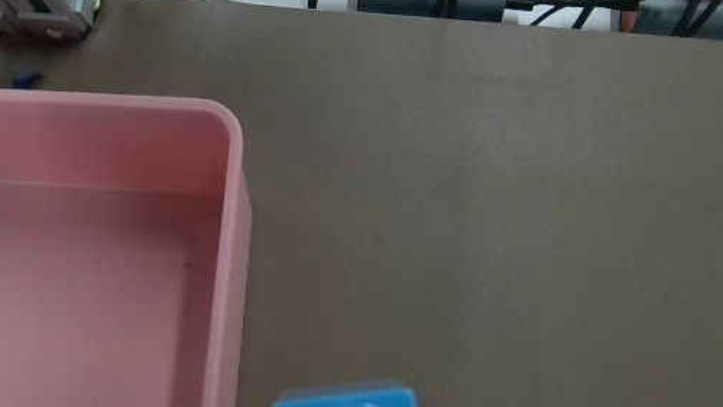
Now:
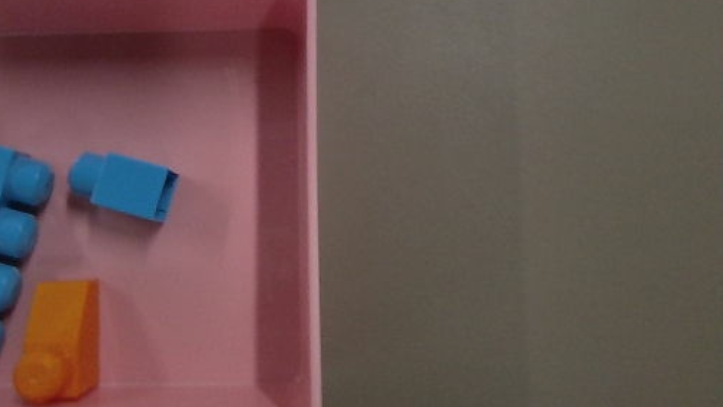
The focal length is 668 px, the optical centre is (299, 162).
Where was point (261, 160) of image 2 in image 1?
[178, 377]
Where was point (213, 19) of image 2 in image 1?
[135, 180]
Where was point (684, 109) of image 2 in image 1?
out of view
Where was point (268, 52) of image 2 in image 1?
[206, 227]
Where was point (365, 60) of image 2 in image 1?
[334, 247]
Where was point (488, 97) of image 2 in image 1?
[499, 316]
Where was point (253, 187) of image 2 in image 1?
out of view
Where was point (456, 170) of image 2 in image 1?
out of view
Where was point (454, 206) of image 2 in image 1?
out of view
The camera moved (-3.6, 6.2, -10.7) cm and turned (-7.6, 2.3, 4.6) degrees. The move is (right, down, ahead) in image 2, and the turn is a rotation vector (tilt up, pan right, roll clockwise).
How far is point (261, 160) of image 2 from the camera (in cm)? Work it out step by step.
Same point in image 1: (178, 377)
Lens distortion: small
With the camera's turn undone = (178, 377) rotated by (7.6, -2.3, -4.6) degrees = (168, 294)
Parallax in y = 294 - 160 = 134 px
Pixels from centre = 294 - 162 = 132 px
Depth = (focal length · move down - pixels from centre · move ahead) / parallax = (668 · 6.2 - 132 · (-10.7)) / 134 = (4141.6 - (-1412.4)) / 134 = 5554 / 134 = 41.4 cm
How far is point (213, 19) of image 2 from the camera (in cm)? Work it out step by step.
Same point in image 1: (135, 180)
Lens distortion: small
With the camera's turn undone = (135, 180) rotated by (7.6, -2.3, -4.6) degrees = (104, 105)
Parallax in x = 104 - 213 = -109 px
Pixels from centre = 104 - 299 = -195 px
Depth = (focal length · move right - pixels from centre · move ahead) / parallax = (668 · (-3.6) - (-195) · (-10.7)) / (-109) = (-2404.8 - 2086.5) / (-109) = -4491.3 / (-109) = 41.2 cm
